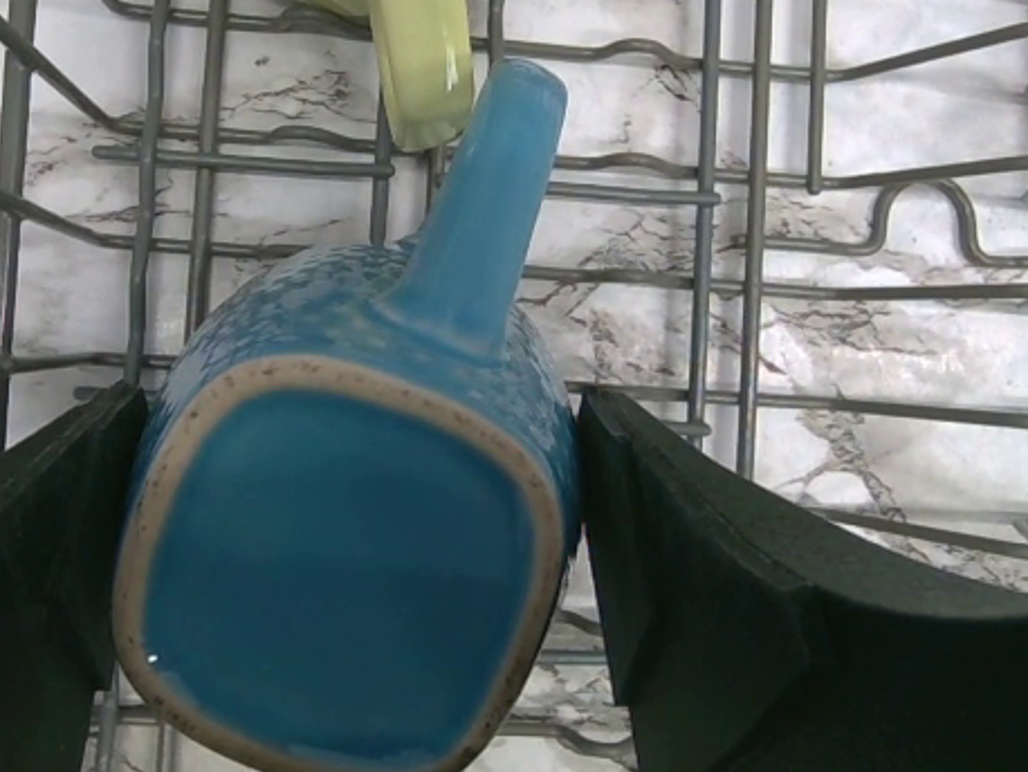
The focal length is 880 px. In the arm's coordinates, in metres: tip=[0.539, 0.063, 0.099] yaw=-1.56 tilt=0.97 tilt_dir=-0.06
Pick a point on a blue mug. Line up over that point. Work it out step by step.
Blue mug: at (342, 584)
Going straight down, the gripper lands at: (364, 414)
Gap right in the image ≈ -0.004 m
Gap up in the image ≈ -0.019 m
Image right, in the arm's axes = (cos(yaw), sin(yaw)) = (cos(-1.56), sin(-1.56)) = (0.011, -1.000)
Image up, in the arm's axes = (-sin(yaw), cos(yaw)) = (1.000, 0.011)
Move = gap right × image right + gap up × image up = -0.004 × (0.011, -1.000) + (-0.019) × (1.000, 0.011) = (-0.019, 0.004) m
Goal = tip + move = (0.539, 0.063) + (-0.019, 0.004) = (0.520, 0.067) m
Length of the move = √((-0.019)² + 0.004²) = 0.019 m
Lined up before the move (within 0.02 m)? 0.019 < 0.02, so yes
